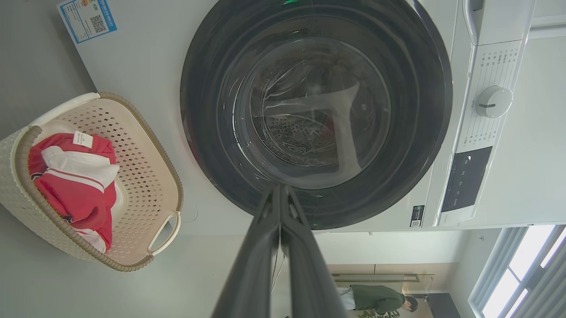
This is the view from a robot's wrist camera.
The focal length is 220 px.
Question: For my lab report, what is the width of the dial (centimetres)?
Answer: ~4.6 centimetres

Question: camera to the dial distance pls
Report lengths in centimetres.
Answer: ~32.0 centimetres

